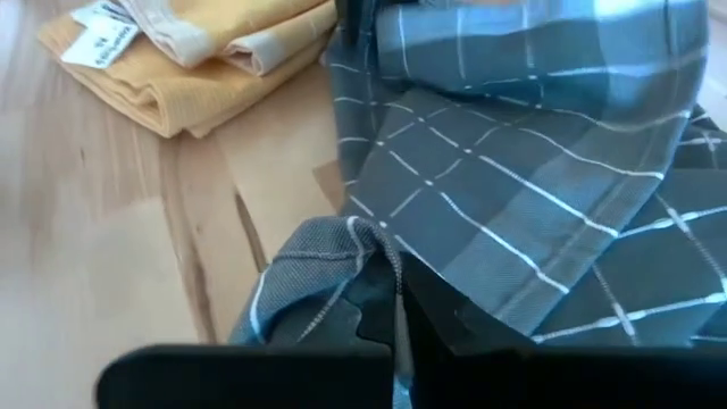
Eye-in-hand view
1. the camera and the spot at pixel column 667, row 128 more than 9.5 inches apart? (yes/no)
no
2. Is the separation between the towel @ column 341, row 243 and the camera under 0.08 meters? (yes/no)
no
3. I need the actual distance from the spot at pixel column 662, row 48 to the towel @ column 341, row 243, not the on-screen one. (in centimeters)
18.9 centimeters
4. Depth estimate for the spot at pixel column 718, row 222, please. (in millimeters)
149 millimeters
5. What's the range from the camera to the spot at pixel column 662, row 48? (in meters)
0.176 meters
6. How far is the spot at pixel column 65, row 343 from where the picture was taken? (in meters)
0.171 meters
